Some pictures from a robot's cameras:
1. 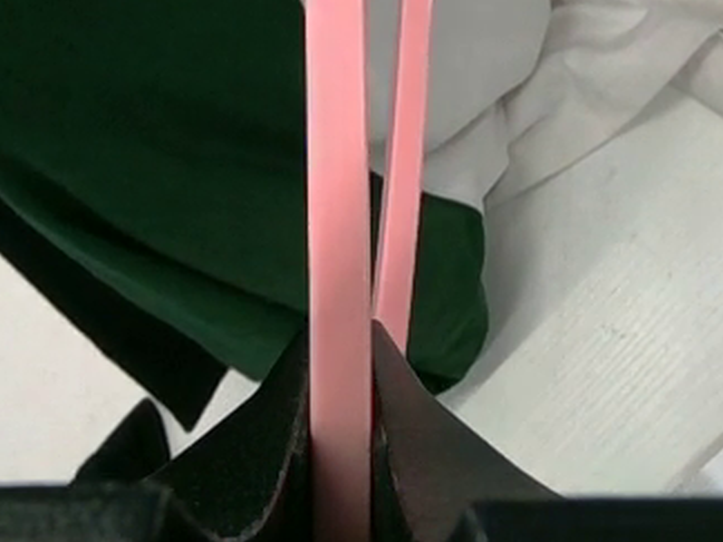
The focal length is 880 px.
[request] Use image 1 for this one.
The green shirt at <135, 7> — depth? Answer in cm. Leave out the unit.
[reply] 26.3
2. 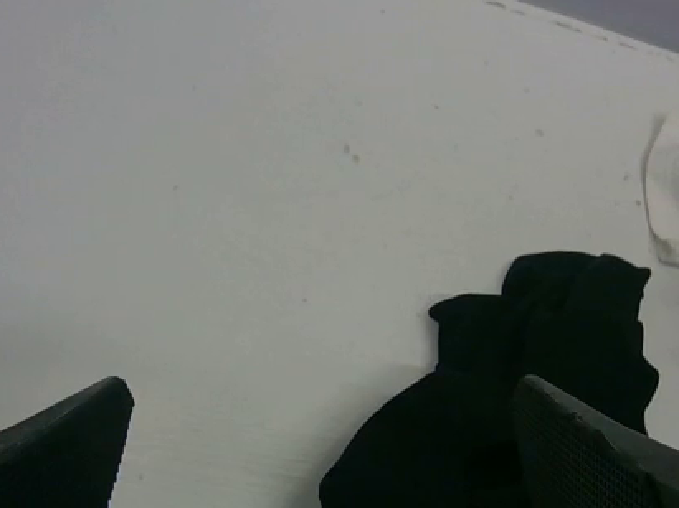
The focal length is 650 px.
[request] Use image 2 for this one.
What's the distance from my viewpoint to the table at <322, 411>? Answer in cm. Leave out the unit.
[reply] 42.4
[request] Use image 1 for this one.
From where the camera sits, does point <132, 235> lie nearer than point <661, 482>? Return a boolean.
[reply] True
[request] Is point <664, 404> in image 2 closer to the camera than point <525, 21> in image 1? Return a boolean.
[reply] False
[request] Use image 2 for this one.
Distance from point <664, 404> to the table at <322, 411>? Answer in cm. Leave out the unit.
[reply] 27.5
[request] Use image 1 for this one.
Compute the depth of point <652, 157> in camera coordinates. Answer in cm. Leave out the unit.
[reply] 44.5
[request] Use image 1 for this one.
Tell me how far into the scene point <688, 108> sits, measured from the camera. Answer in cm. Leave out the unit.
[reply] 43.9
